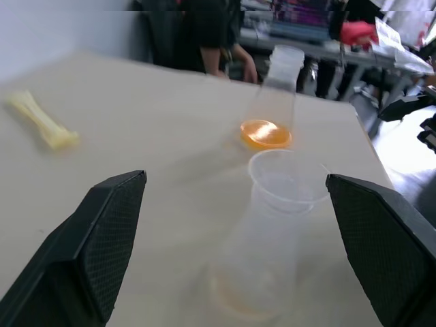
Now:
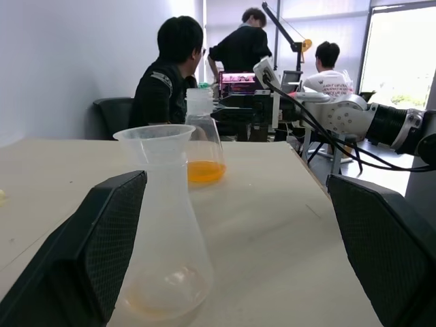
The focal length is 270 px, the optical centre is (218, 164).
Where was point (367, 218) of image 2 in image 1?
on the gripper
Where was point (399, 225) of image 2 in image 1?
on the gripper
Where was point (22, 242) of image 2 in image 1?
hidden
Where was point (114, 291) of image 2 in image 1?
on the gripper
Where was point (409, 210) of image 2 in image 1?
on the gripper
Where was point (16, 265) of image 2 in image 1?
hidden
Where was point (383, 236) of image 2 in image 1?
on the gripper
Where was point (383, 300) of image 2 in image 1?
on the gripper
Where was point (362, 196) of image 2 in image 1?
on the gripper
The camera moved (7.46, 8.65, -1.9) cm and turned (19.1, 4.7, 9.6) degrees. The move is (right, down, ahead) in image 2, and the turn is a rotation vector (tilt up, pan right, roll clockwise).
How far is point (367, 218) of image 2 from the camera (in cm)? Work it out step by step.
Match in image 1: it moves with the camera, so can't triangulate
Depth ≈ 7.5 cm
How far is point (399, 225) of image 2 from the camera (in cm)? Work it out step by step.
Match in image 1: it moves with the camera, so can't triangulate
Depth ≈ 6.3 cm
